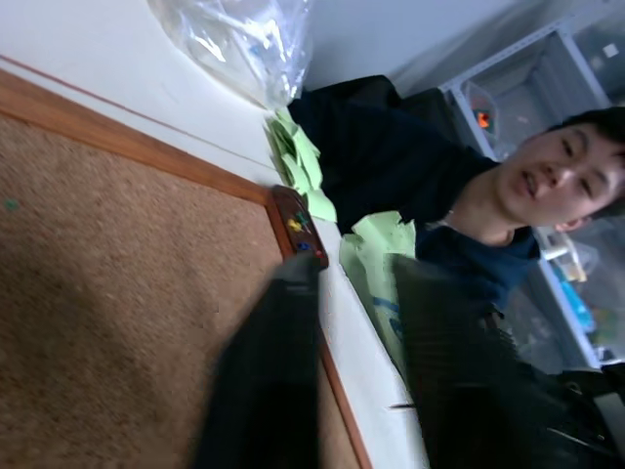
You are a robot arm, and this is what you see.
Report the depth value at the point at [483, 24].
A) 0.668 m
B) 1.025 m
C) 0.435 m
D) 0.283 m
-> B
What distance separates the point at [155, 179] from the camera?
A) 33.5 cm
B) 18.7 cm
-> B
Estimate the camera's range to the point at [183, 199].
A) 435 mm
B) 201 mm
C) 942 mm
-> B
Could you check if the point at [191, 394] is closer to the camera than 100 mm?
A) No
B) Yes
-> A
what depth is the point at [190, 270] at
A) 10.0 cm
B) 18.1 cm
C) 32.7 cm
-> B
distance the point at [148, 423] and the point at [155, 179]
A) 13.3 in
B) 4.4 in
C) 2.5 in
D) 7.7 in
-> B
